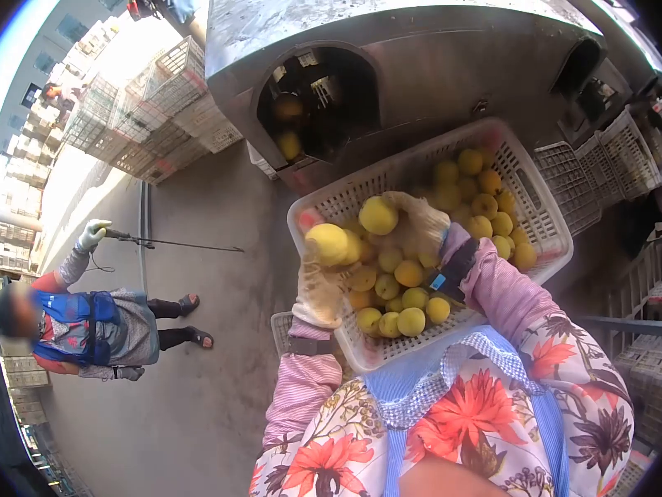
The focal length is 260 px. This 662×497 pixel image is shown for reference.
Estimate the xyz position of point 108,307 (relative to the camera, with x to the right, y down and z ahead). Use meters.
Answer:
(-0.988, 0.258, 0.785)

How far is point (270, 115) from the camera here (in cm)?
38.6

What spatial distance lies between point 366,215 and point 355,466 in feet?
1.079

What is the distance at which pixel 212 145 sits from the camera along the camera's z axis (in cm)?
166.8

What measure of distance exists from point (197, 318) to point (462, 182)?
6.019 feet

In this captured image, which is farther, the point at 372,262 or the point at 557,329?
the point at 372,262

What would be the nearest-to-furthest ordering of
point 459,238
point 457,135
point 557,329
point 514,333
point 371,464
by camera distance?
1. point 371,464
2. point 557,329
3. point 514,333
4. point 459,238
5. point 457,135

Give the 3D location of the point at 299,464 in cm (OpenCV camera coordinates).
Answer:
(-2.9, 20.2, 17.4)

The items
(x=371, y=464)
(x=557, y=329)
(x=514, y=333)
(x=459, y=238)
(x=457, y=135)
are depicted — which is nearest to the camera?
(x=371, y=464)

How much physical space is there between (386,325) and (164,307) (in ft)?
4.447

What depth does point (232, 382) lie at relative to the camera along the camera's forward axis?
148.7 centimetres

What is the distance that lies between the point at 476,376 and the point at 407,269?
0.361 metres

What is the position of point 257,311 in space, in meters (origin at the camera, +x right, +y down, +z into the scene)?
(-0.462, 0.395, 1.515)

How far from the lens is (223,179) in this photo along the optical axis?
1.789 meters

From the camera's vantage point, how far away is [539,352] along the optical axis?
7.34 inches

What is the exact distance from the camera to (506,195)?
48.4 centimetres

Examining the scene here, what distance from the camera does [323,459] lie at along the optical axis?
7.06 inches

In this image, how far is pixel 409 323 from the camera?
0.488m

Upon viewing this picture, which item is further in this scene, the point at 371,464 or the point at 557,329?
the point at 557,329

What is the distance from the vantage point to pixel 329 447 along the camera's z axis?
0.195 meters

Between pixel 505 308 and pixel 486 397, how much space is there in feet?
0.558

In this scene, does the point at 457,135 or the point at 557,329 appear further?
the point at 457,135

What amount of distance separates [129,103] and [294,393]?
2184 millimetres
